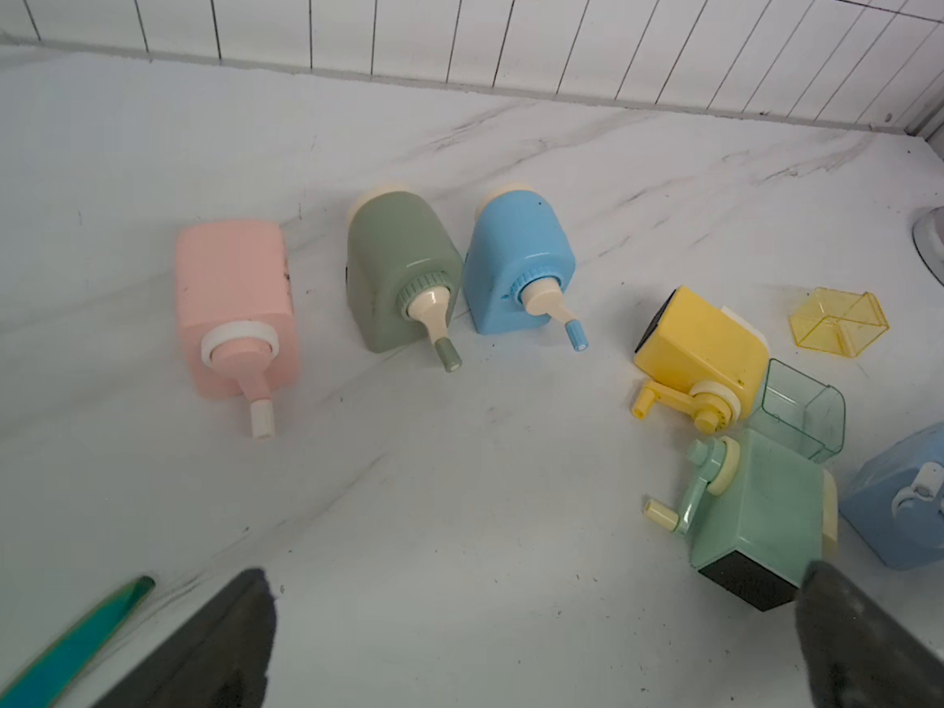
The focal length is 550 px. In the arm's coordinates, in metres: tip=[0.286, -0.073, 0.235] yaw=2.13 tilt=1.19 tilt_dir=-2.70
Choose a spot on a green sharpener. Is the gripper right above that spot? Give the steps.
Green sharpener: at (402, 257)
Spot straight below the gripper: (381, 706)
Offset right in the picture: about -0.025 m, ignoring height (the point only appears right of the landing spot because of the viewpoint)
Offset up in the picture: about 0.183 m
Picture right, in the arm's axes = (cos(yaw), sin(yaw)) = (cos(2.13), sin(2.13)) = (-0.531, 0.848)
Picture up, in the arm's axes = (-sin(yaw), cos(yaw)) = (-0.848, -0.531)
Move = offset right * picture right + offset up * picture up = -0.025 * (-0.531, 0.848) + 0.183 * (-0.848, -0.531) = (-0.142, -0.118) m
Goal = tip + move = (0.286, -0.073) + (-0.142, -0.118) = (0.144, -0.191) m
Distance to move = sqrt((-0.142)^2 + (-0.118)^2) = 0.185 m
Lined up (within 0.02 m)? 0.185 >= 0.02, so no
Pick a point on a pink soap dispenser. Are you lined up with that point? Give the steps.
Pink soap dispenser: at (235, 284)
Spot straight below the gripper: (381, 706)
Offset right in the picture: about -0.103 m
Offset up in the picture: about 0.150 m
Picture right, in the arm's axes = (cos(yaw), sin(yaw)) = (cos(2.13), sin(2.13)) = (-0.531, 0.848)
Picture up, in the arm's axes = (-sin(yaw), cos(yaw)) = (-0.848, -0.531)
Move = offset right * picture right + offset up * picture up = -0.103 * (-0.531, 0.848) + 0.150 * (-0.848, -0.531) = (-0.073, -0.167) m
Goal = tip + move = (0.286, -0.073) + (-0.073, -0.167) = (0.213, -0.240) m
Distance to move = sqrt((-0.073)^2 + (-0.167)^2) = 0.182 m
Lined up (within 0.02 m)? 0.182 >= 0.02, so no
